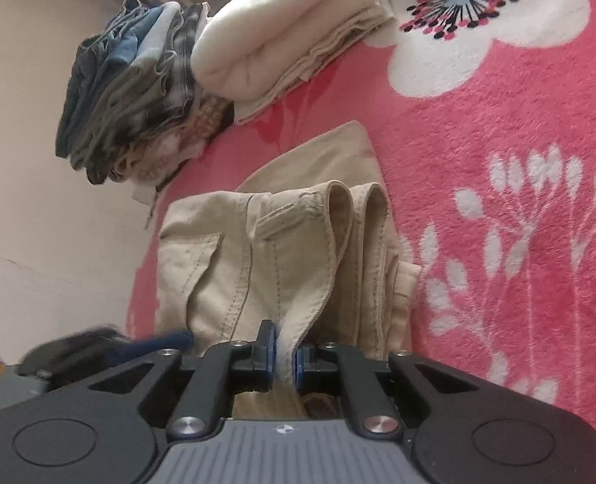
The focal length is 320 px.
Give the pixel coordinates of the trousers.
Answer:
(288,249)

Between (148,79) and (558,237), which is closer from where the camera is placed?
(558,237)

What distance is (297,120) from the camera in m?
0.303

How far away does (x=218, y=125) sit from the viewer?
0.416m

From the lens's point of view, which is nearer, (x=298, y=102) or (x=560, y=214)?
(x=560, y=214)

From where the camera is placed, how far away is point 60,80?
1012 millimetres

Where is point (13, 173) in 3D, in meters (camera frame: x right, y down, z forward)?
(-1.005, -0.254, 0.827)

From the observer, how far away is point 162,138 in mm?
404

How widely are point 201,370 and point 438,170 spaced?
6.39 inches

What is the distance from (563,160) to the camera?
0.121 metres

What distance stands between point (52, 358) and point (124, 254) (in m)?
1.085

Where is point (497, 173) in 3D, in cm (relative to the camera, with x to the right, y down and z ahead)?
(10.4, -3.6, 14.8)

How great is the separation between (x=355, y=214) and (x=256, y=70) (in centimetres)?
27.2

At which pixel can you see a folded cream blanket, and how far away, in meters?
(288, 33), 0.288 meters

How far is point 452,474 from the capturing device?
38mm

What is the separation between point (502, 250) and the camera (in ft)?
0.439

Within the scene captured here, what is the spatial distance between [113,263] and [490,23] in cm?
125.8

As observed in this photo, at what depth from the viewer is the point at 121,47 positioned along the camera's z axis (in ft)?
1.052

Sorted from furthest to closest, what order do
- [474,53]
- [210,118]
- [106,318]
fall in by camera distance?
[106,318] > [210,118] > [474,53]

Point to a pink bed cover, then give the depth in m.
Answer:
(508, 223), 0.135 m
